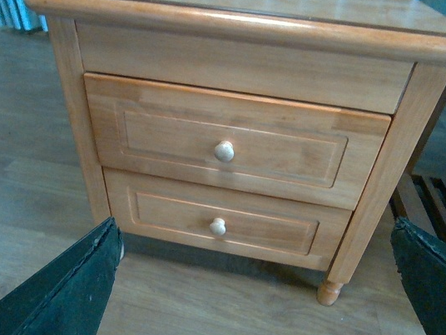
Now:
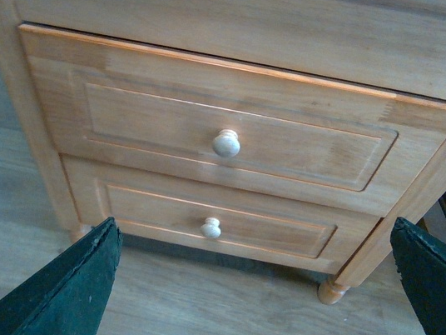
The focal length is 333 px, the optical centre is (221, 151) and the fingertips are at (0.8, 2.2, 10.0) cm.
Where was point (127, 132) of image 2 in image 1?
[153, 146]
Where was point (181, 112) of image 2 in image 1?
[191, 129]
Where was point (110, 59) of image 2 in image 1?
[142, 93]
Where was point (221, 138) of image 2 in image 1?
[219, 146]
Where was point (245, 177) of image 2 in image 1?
[240, 179]
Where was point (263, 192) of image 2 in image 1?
[256, 192]
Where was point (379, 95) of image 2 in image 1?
[329, 110]
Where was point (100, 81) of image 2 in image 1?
[135, 109]
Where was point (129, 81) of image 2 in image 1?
[155, 108]
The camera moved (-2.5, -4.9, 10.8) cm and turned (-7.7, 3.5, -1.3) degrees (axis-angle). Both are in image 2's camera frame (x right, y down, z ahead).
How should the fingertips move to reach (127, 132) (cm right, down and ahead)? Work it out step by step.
In image 1: (153, 146)
Lens distortion: small
Corrected for the turn = (153, 146) rotated by (7.7, -3.5, 1.3) degrees = (131, 99)
Shift in y = 99 - 132 = -33 px
Pixels from centre = 99 - 151 = -52 px
Depth = (focal length * move down - pixels from centre * move ahead) / shift = (333 * (-4.9) - (-52) * 10.8) / (-33) = (-1631.7 - (-561.6)) / (-33) = -1070.1 / (-33) = 32.4 cm
Right of the camera = (x - centre x) * depth / focal length = (127 - 221) * 32.4 / 333 = -9.1 cm
Down from the camera = (y - centre y) * depth / focal length = (132 - 151) * 32.4 / 333 = -1.8 cm
From the fingertips = (right, down, depth) - fingertips = (-9.1, -1.8, 32.4) - (0.8, 2.2, 10.0) = (-9.9, -4.0, 22.4) cm
Between the fingers? no
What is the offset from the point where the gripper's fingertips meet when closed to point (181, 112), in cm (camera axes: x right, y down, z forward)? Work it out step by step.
In image 1: (191, 129)
Lens distortion: small
Corrected for the turn = (191, 129) rotated by (7.7, -3.5, 1.3) degrees = (171, 82)
Shift in y = 82 - 112 = -30 px
Pixels from centre = 82 - 151 = -69 px
Depth = (focal length * move down - pixels from centre * move ahead) / shift = (333 * (-4.9) - (-69) * 10.8) / (-30) = (-1631.7 - (-745.2)) / (-30) = -886.5 / (-30) = 29.6 cm
Right of the camera = (x - centre x) * depth / focal length = (181 - 221) * 29.6 / 333 = -3.6 cm
Down from the camera = (y - centre y) * depth / focal length = (112 - 151) * 29.6 / 333 = -3.5 cm
From the fingertips = (right, down, depth) - fingertips = (-3.6, -3.5, 29.6) - (0.8, 2.2, 10.0) = (-4.4, -5.7, 19.6) cm
Between the fingers? no
